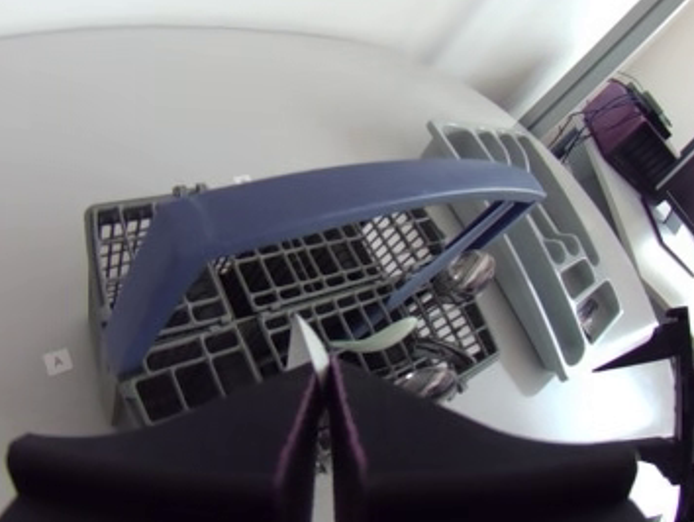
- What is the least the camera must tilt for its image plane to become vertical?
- 45 deg
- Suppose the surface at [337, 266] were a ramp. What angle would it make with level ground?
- 6 deg
